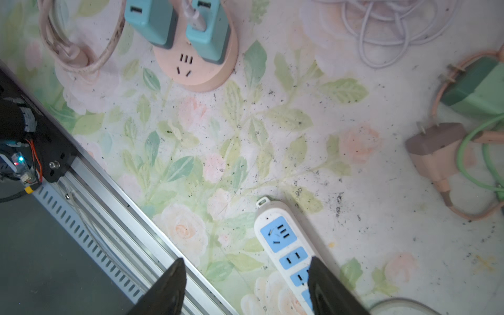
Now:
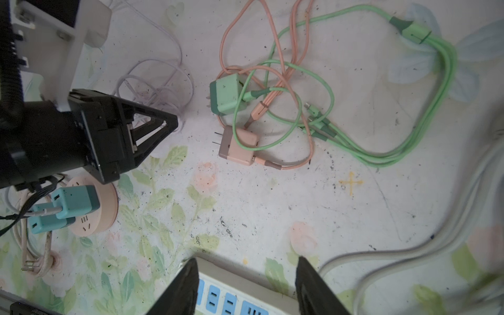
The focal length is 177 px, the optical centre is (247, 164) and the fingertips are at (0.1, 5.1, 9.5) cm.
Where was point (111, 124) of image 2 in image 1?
out of view
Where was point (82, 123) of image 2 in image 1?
out of view
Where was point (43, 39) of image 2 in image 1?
out of view
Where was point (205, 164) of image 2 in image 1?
[371, 131]
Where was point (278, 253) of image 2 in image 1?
[368, 262]
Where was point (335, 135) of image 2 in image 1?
out of view
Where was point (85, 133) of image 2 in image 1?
out of view
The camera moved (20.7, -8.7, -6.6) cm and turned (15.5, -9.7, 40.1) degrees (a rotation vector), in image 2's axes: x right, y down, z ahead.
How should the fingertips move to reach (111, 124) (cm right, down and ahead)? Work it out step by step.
Match in image 1: out of view, so can't triangulate
Estimated depth: about 16.0 cm
Right of the camera: about -12.3 cm
Down from the camera: about -3.4 cm
Offset = (right, down, depth) - fingertips = (-12.3, -3.4, 16.0) - (0.1, 5.1, 9.5) = (-12.4, -8.5, 6.5) cm
If I closed now, would that point be between the fingertips? no
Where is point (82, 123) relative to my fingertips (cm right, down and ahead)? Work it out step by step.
Match in image 1: out of view, so can't triangulate
Estimated depth: about 14.1 cm
Right of the camera: about -13.2 cm
Down from the camera: about -3.1 cm
Offset = (right, down, depth) - fingertips = (-13.2, -3.1, 14.1) - (0.1, 5.1, 9.5) = (-13.3, -8.2, 4.6) cm
If I closed now, would that point be between the fingertips? no
